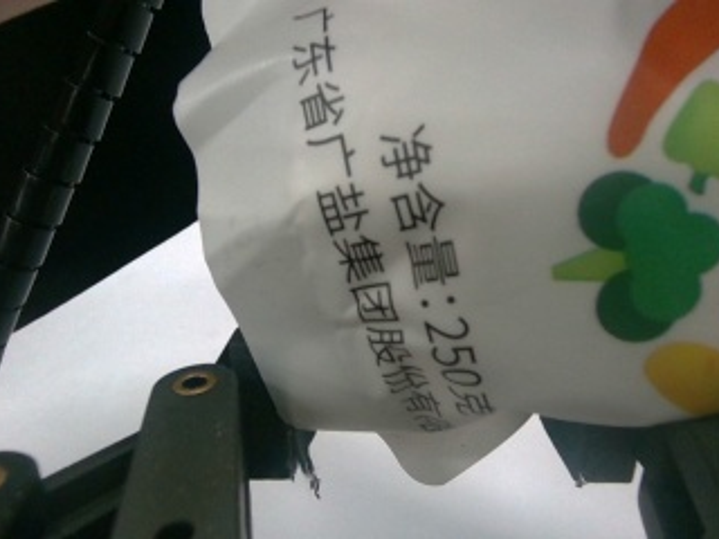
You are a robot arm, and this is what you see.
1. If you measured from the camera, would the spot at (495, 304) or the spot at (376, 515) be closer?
The spot at (495, 304).
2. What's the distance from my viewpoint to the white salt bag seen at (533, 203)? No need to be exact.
~0.05m.
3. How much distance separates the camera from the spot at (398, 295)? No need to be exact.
~0.06m.
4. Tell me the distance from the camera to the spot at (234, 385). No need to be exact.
~0.07m.
